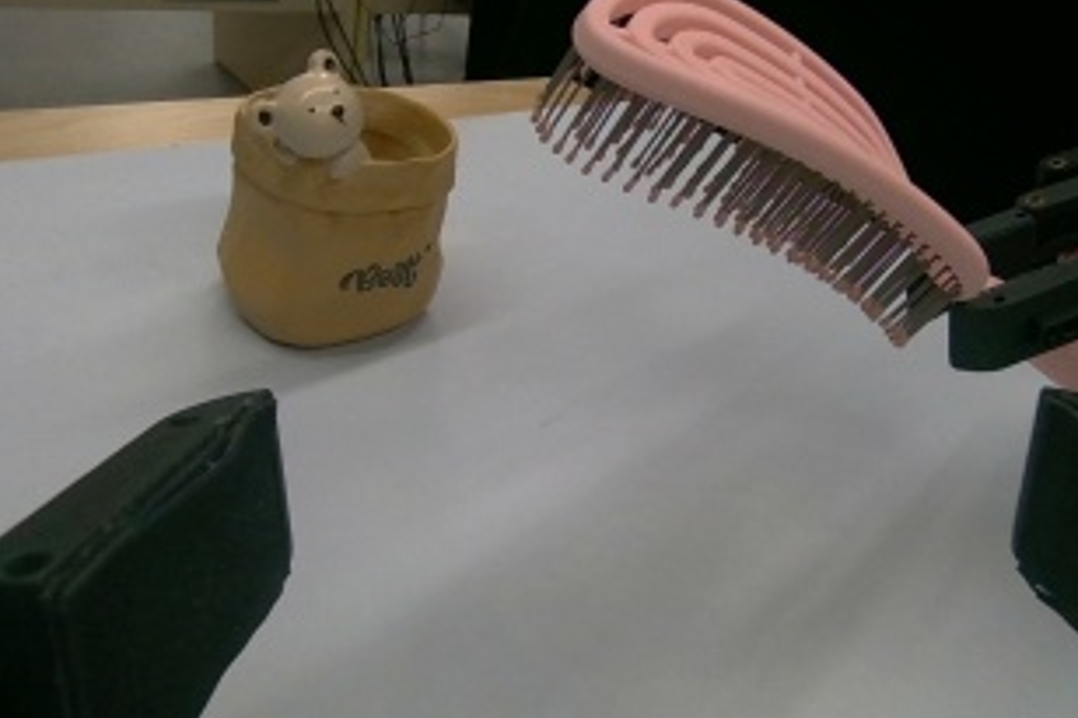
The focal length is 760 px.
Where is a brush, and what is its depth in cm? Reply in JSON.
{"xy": [691, 106], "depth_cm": 15.1}
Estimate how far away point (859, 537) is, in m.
0.29
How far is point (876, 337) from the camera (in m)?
0.42
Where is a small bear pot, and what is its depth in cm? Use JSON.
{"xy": [330, 239], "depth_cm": 26.1}
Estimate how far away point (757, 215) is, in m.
0.17
